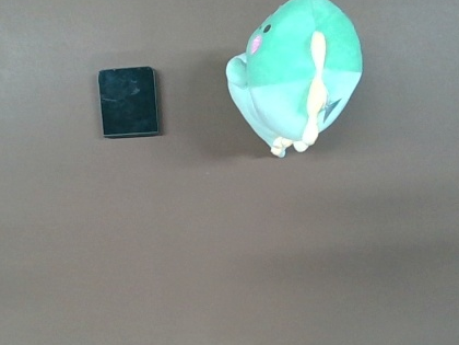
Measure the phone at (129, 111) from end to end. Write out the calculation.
Physical span ≈ 8.5 cm
Opposite edges: (126, 68), (132, 137)
Span in the image = √((132 - 126)² + (137 - 68)²) = 69 px
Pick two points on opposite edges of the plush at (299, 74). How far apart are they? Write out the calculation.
Physical span ≈ 10.8 cm
Opposite edges: (255, 30), (339, 114)
Span in the image = √((339 - 255)² + (114 - 30)²) = 119 px
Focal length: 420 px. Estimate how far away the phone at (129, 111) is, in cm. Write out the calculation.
Distance = focal length × physical span / span in the image = 420 × 8.5 / 69 = 51.7 cm
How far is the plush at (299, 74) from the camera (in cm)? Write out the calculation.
Distance = focal length × physical span / span in the image = 420 × 10.8 / 119 = 38.1 cm
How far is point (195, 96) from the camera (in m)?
0.540
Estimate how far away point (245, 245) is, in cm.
58.1
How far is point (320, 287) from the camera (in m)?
0.590
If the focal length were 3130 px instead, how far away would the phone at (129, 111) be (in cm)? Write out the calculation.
Distance = focal length × physical span / span in the image = 3130 × 8.5 / 69 = 385.6 cm
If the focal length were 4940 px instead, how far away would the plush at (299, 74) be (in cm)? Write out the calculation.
Distance = focal length × physical span / span in the image = 4940 × 10.8 / 119 = 448.3 cm
